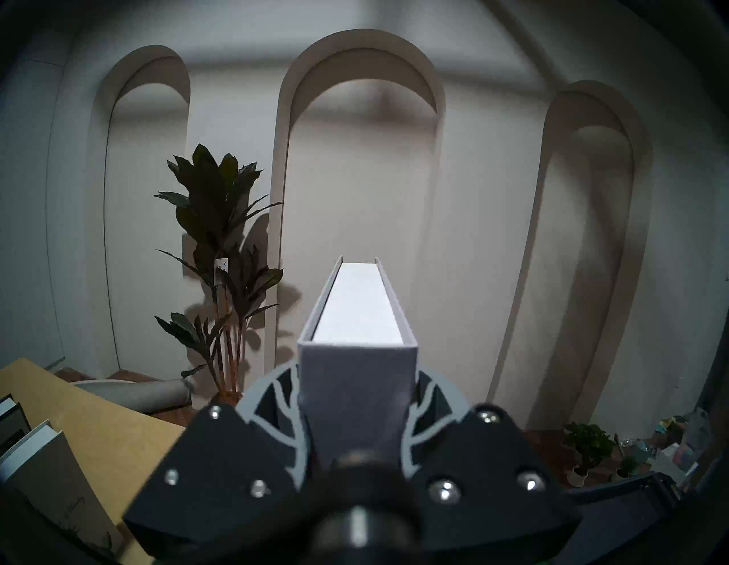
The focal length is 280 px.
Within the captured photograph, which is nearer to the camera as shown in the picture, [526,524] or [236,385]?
[526,524]

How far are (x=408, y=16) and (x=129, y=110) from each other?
1.74 meters

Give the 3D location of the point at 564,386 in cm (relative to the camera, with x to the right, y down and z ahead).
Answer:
(139.4, 71.2, 166.8)

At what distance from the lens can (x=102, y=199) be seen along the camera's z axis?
1.56 meters

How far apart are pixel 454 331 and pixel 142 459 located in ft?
4.49

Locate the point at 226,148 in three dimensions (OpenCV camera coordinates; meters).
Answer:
(-0.650, -0.659, 1.303)

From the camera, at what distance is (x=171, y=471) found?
2.16 inches

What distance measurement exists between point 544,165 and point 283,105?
1431 mm

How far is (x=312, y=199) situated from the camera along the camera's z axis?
60.11 inches

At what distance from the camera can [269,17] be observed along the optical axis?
1143 mm

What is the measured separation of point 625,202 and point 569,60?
90.4 centimetres

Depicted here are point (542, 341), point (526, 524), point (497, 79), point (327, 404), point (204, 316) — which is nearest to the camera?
point (526, 524)

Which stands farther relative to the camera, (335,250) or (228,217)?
(335,250)

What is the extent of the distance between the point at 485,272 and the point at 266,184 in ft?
3.85

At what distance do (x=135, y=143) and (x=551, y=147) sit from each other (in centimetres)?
247.8

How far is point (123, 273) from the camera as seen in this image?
169.0 cm

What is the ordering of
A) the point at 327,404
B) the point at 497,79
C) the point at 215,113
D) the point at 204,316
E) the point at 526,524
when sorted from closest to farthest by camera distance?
the point at 526,524, the point at 327,404, the point at 497,79, the point at 215,113, the point at 204,316

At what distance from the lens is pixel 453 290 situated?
54.78 inches

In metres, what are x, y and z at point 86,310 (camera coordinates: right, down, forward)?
(-1.849, 0.204, 1.589)

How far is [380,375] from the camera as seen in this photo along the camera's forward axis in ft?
0.27

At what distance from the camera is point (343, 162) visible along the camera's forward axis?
1472mm

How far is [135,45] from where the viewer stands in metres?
1.17

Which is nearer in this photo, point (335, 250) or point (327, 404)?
point (327, 404)
